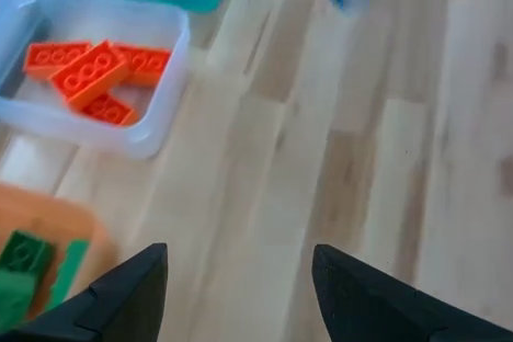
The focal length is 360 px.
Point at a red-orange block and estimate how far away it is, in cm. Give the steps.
Position in the image: (147, 58)
Endpoints: (137, 84), (142, 48)
Span in the image = √((142 − 137)² + (84 − 48)²) = 36 px
True span ≈ 3.4 cm
Depth = focal length × true span ÷ span in the image = 360 × 3.4 ÷ 36 = 34.0 cm
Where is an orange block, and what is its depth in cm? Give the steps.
Position in the image: (98, 70)
Endpoints: (62, 94), (121, 54)
Span in the image = √((121 − 62)² + (94 − 54)²) = 71 px
True span ≈ 6.4 cm
Depth = focal length × true span ÷ span in the image = 360 × 6.4 ÷ 71 = 32.5 cm
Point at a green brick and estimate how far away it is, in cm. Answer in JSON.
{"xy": [71, 252], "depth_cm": 26.4}
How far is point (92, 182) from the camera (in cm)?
32.0
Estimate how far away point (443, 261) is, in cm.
27.1
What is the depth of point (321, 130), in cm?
32.0
